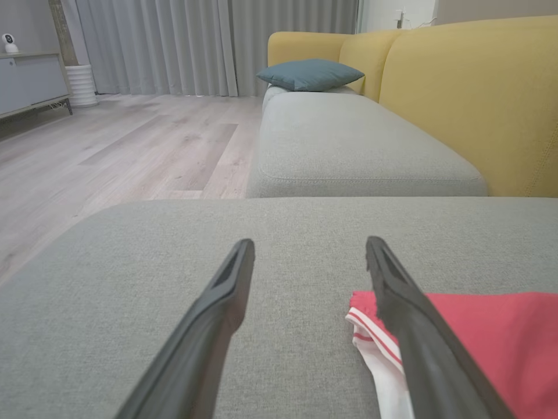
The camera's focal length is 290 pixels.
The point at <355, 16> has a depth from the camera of 320 cm.
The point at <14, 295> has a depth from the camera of 29 cm.
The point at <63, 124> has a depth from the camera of 234 cm.
